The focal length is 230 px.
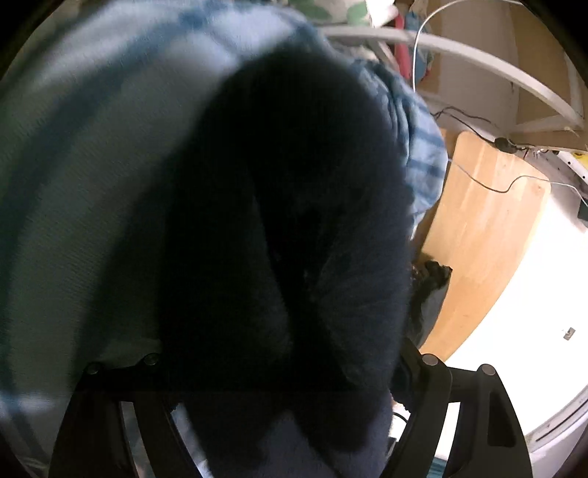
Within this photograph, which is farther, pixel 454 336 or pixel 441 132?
pixel 454 336

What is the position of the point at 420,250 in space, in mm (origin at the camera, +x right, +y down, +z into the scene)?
(392, 4, 612)

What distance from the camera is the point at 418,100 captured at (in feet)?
0.699

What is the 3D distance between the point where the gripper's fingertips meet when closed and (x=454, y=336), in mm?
868

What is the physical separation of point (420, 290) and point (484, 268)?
0.339 meters

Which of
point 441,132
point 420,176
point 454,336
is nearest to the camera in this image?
point 420,176

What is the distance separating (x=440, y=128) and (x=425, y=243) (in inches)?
13.51

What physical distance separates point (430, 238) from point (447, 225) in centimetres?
6.7

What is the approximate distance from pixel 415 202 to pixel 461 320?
2.163ft

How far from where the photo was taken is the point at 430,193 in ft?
0.847

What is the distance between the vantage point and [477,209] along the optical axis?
0.469m

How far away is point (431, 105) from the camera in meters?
0.453

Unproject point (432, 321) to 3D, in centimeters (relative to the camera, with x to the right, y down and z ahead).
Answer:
(32.8, 17.1, 43.5)

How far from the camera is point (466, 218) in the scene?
497mm

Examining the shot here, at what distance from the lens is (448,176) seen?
0.484 metres

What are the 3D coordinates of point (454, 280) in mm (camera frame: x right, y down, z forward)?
(529, 103, 591)

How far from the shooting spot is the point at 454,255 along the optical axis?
1.837 ft

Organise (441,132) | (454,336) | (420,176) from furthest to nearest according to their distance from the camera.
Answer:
(454,336) > (441,132) > (420,176)

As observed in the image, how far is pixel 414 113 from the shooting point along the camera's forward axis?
0.210 meters

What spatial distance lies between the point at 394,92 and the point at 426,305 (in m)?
0.408

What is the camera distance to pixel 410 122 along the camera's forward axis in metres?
0.218

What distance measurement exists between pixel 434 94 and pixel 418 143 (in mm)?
450

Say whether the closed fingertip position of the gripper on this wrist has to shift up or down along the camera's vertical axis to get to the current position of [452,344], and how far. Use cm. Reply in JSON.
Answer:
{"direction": "down", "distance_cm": 34.3}

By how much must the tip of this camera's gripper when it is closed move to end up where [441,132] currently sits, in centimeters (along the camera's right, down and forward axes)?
(40.7, -35.0, 32.2)

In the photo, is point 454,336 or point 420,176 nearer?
point 420,176
